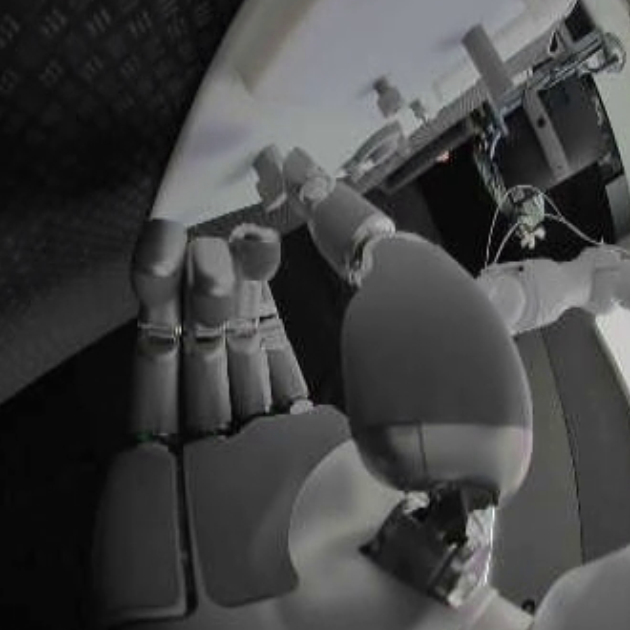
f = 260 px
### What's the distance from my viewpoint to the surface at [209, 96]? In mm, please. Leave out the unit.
69

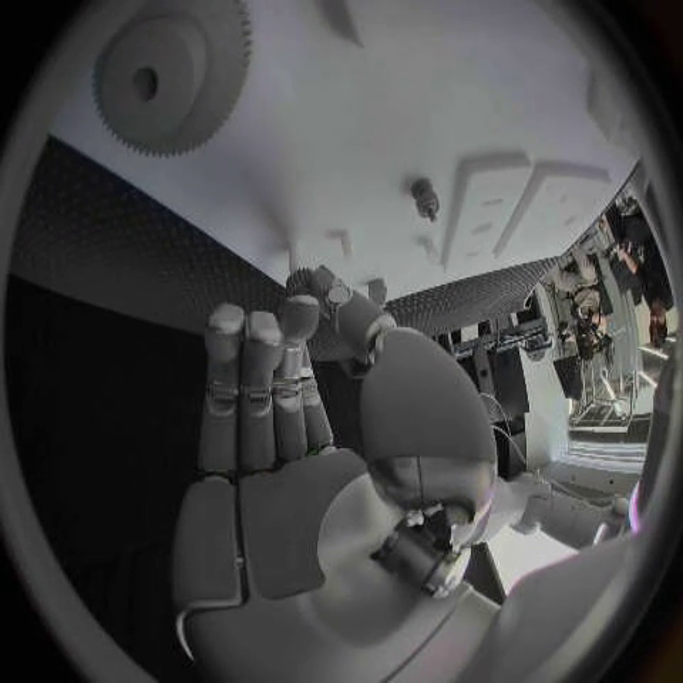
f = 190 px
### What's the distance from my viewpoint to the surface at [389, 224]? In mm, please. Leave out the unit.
125

